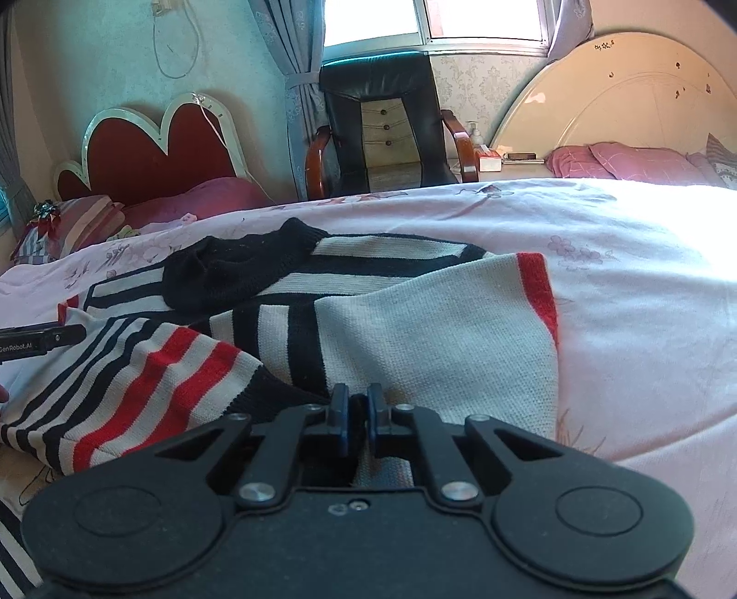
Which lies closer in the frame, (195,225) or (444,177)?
(195,225)

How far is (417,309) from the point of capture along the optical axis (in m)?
0.197

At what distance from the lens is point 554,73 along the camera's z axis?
1.020 metres

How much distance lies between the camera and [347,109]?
1.195 metres

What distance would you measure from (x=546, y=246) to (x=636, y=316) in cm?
9.0

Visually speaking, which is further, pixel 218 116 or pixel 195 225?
pixel 218 116

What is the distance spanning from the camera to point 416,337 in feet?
0.590

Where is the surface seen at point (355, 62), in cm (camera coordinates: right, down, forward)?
(-2.3, -98.4, 108.5)

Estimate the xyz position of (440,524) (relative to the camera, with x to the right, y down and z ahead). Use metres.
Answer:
(0.014, 0.036, 0.050)

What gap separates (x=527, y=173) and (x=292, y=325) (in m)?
1.404

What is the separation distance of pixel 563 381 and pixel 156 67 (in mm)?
1938

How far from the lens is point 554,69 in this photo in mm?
1009

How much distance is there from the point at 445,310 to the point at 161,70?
5.987 ft

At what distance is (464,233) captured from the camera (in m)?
0.250

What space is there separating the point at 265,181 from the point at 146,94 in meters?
0.854

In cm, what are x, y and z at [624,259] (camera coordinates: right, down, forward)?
(20.3, -4.2, 20.5)

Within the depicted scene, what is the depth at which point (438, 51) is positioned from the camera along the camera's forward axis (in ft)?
3.631

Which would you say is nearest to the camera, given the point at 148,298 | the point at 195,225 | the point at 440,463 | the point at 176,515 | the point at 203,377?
the point at 176,515

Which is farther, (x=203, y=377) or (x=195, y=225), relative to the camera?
(x=195, y=225)

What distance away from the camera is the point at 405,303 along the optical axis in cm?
20.2

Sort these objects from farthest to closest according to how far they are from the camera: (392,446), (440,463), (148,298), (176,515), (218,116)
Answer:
(218,116) > (148,298) > (392,446) > (440,463) > (176,515)

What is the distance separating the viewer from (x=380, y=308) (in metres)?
0.204

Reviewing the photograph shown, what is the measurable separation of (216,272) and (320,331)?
11.9cm
